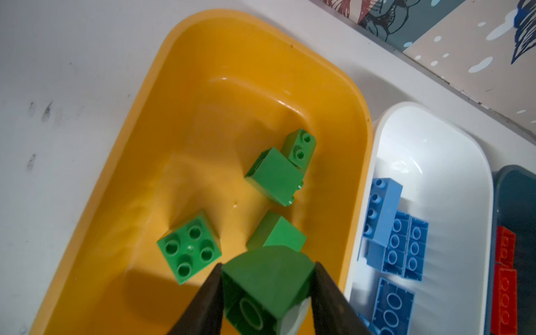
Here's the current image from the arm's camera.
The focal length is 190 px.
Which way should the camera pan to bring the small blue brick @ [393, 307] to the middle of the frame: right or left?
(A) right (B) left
A
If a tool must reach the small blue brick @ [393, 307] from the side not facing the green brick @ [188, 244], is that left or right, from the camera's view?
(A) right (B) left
A
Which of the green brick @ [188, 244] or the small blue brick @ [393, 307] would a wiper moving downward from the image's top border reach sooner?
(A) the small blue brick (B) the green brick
B
